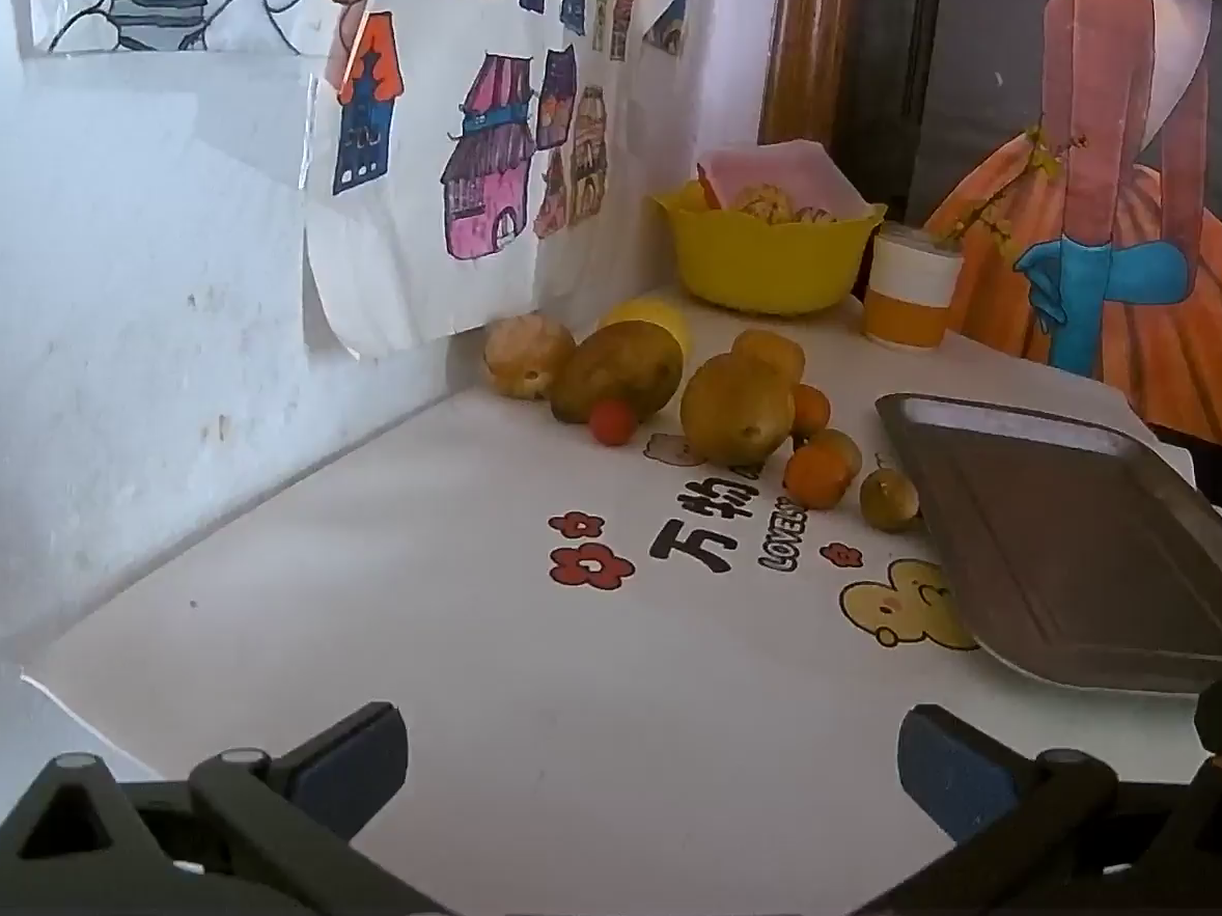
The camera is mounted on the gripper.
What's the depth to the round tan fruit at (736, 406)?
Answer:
~352 millimetres
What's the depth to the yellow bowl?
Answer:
~619 millimetres
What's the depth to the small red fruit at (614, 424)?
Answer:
~374 millimetres
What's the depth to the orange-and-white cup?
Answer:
~614 millimetres
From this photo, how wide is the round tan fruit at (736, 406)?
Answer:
~54 millimetres
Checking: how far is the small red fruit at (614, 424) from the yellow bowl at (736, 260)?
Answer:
~313 millimetres
